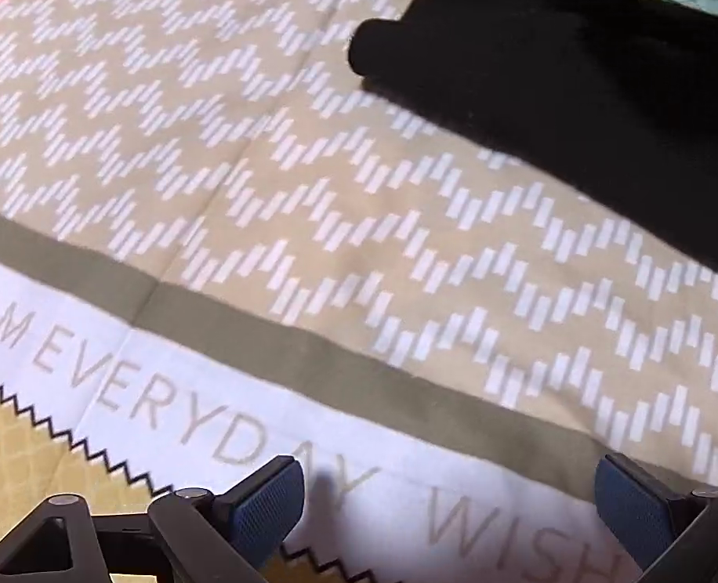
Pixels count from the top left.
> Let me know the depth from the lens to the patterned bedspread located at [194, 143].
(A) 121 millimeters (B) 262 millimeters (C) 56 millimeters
B
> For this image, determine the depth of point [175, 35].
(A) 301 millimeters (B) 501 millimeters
A
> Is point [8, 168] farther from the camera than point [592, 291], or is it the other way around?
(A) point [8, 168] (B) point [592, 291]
A
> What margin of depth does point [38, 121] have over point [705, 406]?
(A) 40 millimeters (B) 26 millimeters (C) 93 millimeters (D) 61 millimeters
C
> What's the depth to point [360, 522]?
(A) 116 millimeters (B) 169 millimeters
B
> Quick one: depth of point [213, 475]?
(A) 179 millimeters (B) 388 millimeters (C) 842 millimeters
A
